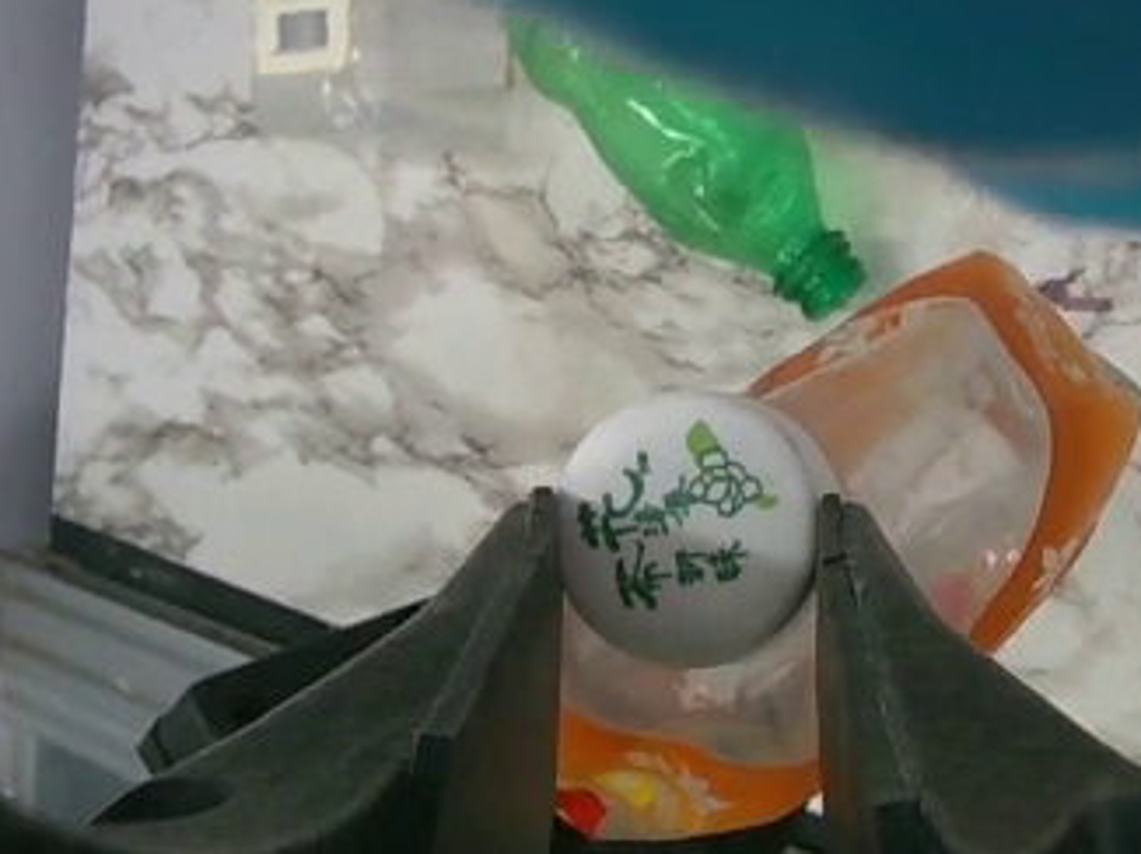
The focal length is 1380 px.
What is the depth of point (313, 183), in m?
0.623
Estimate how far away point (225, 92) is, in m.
0.647
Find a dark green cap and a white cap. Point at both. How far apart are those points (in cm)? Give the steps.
Dark green cap: at (824, 267), depth ≈ 46.7 cm
White cap: at (698, 530), depth ≈ 14.0 cm
Gap across the image ≈ 5.7 cm
Depth gap = 46.7 - 14.0 = 32.7 cm
Straight-line distance = sqrt(gap across the image^2 + depth gap^2) = sqrt(5.7^2 + 32.7^2) = 33.2 cm
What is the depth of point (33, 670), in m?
0.750
